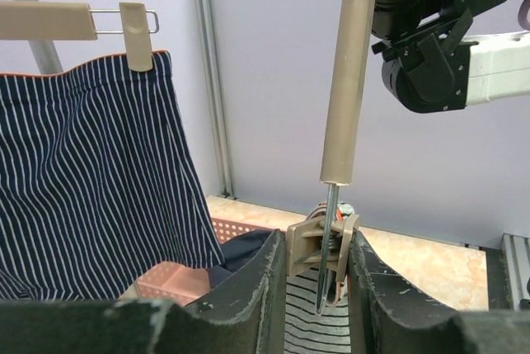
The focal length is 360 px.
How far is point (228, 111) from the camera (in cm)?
92.7
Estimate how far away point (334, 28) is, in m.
0.744
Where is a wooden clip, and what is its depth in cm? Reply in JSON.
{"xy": [133, 17], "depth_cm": 32.6}
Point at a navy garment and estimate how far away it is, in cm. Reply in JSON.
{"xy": [85, 210], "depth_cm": 36.5}
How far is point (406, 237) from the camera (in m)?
0.810
